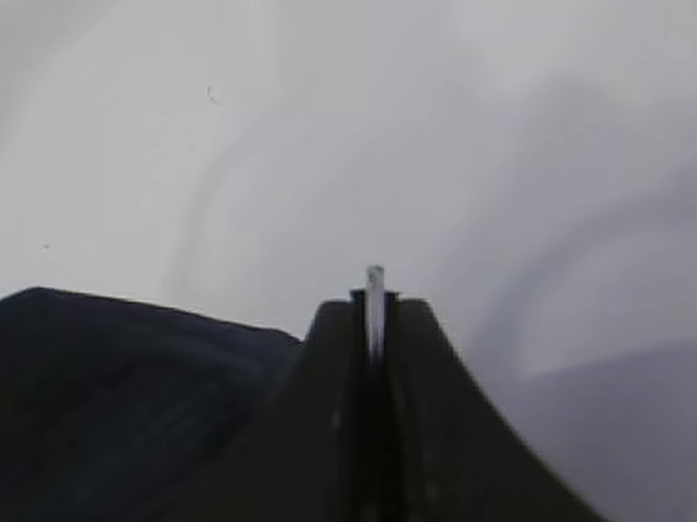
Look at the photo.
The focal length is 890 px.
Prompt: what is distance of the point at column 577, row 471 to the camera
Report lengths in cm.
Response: 27.2 centimeters or so.

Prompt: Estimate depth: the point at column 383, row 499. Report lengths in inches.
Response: Close to 4.3 inches.

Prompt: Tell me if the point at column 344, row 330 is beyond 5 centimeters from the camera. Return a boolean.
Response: True

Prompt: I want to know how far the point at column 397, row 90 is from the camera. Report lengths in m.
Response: It's 0.376 meters away.

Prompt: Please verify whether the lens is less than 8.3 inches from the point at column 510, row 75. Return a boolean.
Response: False

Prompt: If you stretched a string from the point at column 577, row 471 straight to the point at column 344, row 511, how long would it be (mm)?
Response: Around 213 millimeters.

